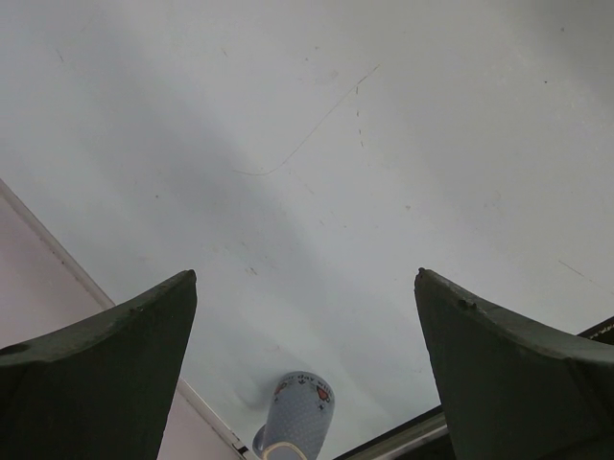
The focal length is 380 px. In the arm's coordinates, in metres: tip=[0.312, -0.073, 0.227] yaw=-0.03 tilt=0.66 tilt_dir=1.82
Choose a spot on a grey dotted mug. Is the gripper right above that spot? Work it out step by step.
Grey dotted mug: pixel (293, 435)
Going straight down, the gripper lands at: (356, 196)
Error right in the image ≈ -0.048 m
Error up in the image ≈ -0.215 m
Image right, in the arm's axes = (cos(yaw), sin(yaw)) = (cos(-0.03), sin(-0.03)) = (1.000, -0.030)
Image up, in the arm's axes = (-sin(yaw), cos(yaw)) = (0.030, 1.000)
Move = error right · image right + error up · image up = -0.048 · (1.000, -0.030) + (-0.215) · (0.030, 1.000) = (-0.054, -0.214) m
Goal = tip + move = (0.312, -0.073) + (-0.054, -0.214) = (0.258, -0.287) m
Length of the move = √((-0.054)² + (-0.214)²) = 0.221 m
Lined up (within 0.02 m)? 0.221 ≥ 0.02, so no
